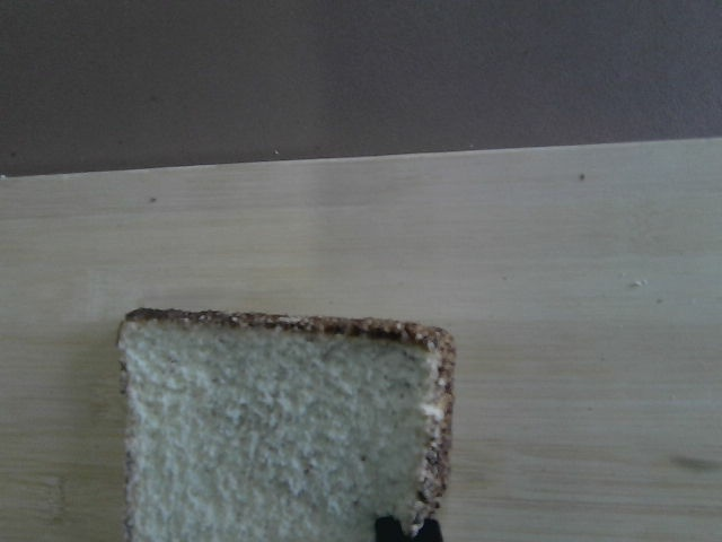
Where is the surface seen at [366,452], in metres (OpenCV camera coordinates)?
(0.001, 0.049, 0.140)

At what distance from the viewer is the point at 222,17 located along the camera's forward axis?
0.196 m

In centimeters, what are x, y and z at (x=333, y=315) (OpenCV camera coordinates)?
(-1.0, 1.6, 17.7)

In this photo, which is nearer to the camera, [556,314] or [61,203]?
[556,314]

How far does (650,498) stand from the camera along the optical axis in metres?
0.164

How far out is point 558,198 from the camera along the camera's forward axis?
167mm

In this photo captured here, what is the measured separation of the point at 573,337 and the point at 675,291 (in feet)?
0.110

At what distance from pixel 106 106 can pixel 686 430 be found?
0.769 ft

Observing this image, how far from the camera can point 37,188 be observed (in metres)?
0.193

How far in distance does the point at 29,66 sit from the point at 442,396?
0.204 metres

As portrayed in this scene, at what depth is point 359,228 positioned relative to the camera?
176 millimetres

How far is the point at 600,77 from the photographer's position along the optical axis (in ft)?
0.582

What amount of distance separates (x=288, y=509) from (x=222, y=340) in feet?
0.163

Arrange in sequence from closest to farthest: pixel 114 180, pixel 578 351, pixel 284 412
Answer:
pixel 284 412, pixel 578 351, pixel 114 180

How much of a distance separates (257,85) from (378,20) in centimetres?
5.0

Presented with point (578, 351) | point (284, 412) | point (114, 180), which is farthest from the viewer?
point (114, 180)

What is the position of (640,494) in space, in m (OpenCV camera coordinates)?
(0.088, 0.071, 0.165)

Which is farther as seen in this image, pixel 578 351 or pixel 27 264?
pixel 27 264

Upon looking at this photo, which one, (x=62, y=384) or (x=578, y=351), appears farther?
(x=62, y=384)

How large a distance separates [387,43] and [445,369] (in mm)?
118

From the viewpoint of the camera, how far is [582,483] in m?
0.167

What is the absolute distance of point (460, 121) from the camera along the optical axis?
18.4 cm

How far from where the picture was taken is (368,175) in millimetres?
176
